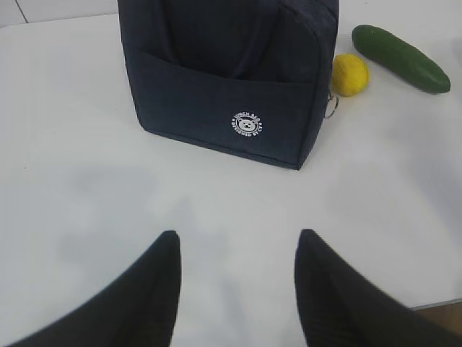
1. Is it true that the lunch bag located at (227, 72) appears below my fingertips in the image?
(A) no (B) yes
A
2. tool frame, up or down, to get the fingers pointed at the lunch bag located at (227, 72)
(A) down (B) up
B
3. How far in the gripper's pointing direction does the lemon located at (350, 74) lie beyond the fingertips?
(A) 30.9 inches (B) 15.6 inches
B
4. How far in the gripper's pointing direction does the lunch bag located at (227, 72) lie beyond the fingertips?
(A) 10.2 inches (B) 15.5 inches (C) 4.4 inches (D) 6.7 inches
A
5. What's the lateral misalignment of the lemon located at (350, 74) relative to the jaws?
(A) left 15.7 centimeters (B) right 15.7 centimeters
B
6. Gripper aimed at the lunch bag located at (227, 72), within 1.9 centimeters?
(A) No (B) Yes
A
